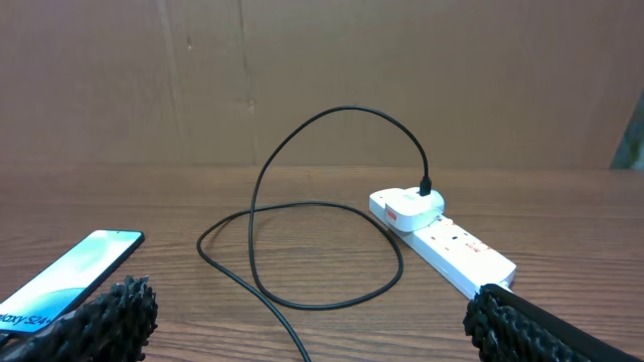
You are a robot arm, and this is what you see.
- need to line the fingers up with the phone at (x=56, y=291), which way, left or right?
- Left
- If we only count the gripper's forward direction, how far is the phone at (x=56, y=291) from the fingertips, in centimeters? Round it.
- Approx. 19 cm
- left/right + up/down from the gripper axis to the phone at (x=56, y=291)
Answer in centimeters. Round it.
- Left 28 cm and down 18 cm
